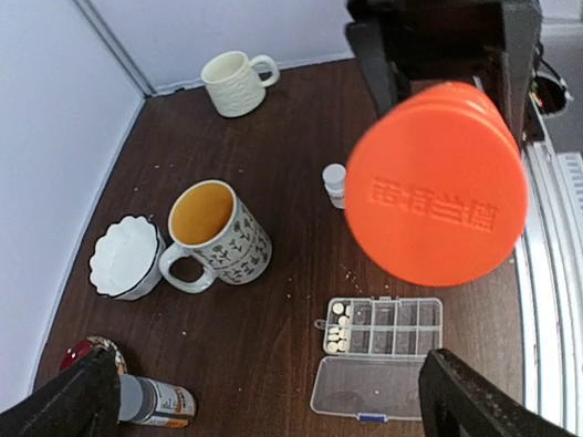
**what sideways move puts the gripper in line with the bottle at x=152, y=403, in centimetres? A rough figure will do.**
For the bottle at x=152, y=403: 12 centimetres left.

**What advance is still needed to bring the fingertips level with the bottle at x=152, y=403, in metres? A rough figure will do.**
Roughly 0.14 metres ahead of the tips.

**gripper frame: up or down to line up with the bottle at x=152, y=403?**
Move the gripper down.

